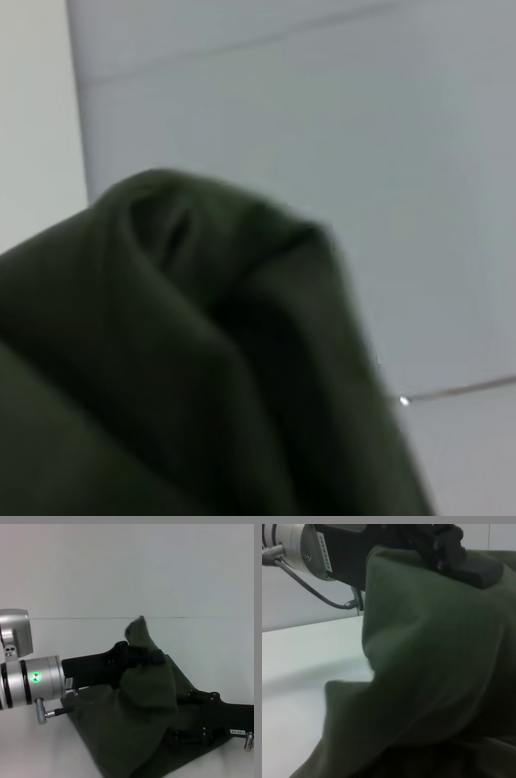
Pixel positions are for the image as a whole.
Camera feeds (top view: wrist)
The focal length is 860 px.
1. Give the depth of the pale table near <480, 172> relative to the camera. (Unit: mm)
Around 745 millimetres.
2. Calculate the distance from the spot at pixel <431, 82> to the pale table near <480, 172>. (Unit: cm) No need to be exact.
Around 9 centimetres.
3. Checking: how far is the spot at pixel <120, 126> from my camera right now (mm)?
Around 805 millimetres.
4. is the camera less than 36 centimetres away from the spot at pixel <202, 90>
No.
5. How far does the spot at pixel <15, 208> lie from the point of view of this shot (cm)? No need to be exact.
Around 57 centimetres.
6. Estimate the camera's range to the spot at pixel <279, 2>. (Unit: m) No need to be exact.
Around 0.81 metres.
